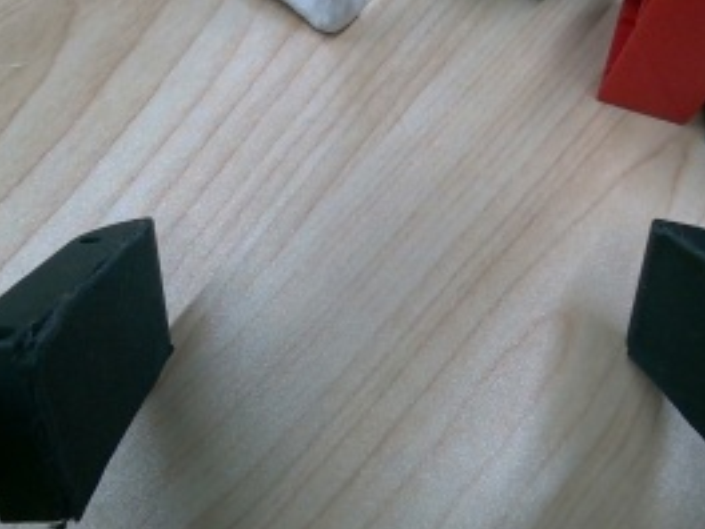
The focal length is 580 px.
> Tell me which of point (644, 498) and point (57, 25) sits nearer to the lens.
point (644, 498)
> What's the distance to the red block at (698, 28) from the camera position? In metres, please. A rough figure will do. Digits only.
0.10
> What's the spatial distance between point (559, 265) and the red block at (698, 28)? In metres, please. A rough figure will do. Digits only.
0.05
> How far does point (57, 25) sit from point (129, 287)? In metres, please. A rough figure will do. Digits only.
0.08
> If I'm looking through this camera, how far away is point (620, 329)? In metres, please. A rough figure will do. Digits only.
0.10
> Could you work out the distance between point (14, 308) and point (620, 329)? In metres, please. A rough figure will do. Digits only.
0.09
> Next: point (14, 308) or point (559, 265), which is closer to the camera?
point (14, 308)
